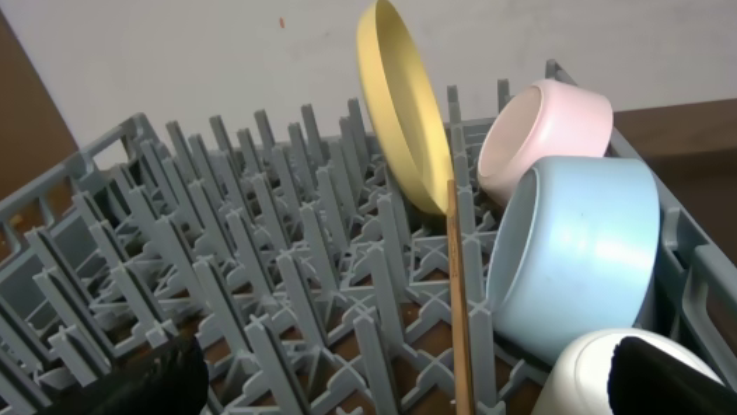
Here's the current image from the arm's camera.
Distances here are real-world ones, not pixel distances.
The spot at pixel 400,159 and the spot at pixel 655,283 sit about 17.2 centimeters from each other.
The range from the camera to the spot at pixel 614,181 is 20.1 centimeters.
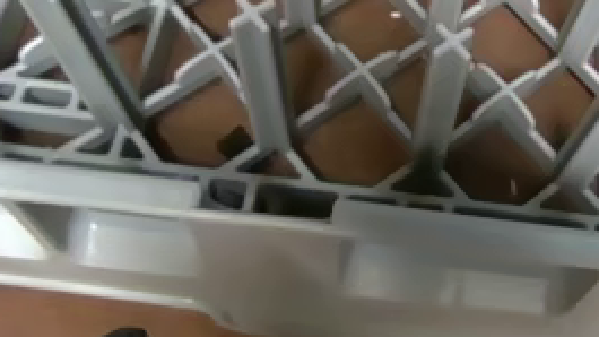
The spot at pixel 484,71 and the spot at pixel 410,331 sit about 10.0 centimeters from each other.
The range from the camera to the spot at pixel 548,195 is 25.4 centimeters.
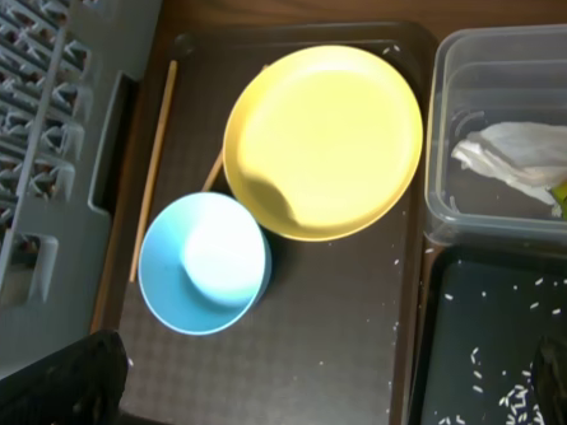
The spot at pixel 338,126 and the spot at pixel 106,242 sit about 26.8 centimeters from each other.
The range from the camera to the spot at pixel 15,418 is 7.1 centimeters.
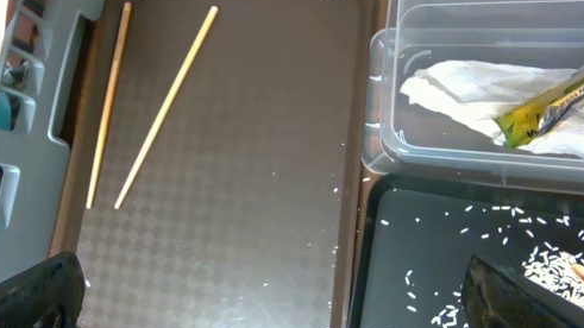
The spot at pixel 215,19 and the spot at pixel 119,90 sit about 13.4 centimeters from each other.
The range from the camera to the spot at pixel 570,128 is 30.6 centimeters.
